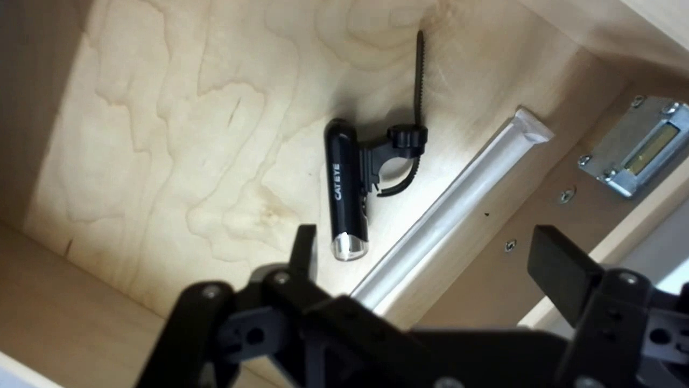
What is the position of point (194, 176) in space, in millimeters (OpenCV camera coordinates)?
(-111, -13, 288)

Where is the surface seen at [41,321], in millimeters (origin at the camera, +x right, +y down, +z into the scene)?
(-213, 88, 275)

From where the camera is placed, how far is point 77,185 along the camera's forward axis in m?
0.306

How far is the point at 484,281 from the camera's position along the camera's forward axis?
24.3 cm

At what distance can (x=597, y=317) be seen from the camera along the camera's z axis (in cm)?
9.1

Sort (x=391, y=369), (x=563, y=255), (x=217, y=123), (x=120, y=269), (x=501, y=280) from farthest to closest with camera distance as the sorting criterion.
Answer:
(x=120, y=269) > (x=217, y=123) > (x=501, y=280) > (x=563, y=255) > (x=391, y=369)

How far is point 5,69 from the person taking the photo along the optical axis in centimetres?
28.6

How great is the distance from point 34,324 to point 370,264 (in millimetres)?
235

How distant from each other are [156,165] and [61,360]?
14.3 centimetres

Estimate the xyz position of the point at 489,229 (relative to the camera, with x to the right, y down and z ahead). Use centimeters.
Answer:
(9.4, 2.3, 26.3)

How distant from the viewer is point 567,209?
0.207 meters

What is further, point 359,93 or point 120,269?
point 120,269

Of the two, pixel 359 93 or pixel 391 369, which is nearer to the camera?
pixel 391 369

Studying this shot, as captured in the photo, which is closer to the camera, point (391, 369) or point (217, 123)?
point (391, 369)

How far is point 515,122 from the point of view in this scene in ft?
0.772

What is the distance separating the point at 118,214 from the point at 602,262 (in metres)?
0.321

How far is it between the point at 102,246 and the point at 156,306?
0.065m

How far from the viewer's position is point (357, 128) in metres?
0.257

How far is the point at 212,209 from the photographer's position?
11.57 inches

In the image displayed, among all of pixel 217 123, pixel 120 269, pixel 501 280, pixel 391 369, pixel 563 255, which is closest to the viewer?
pixel 391 369

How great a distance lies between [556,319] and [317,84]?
0.186 m

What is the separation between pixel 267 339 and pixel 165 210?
0.719ft

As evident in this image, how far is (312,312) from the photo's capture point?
3.67 inches
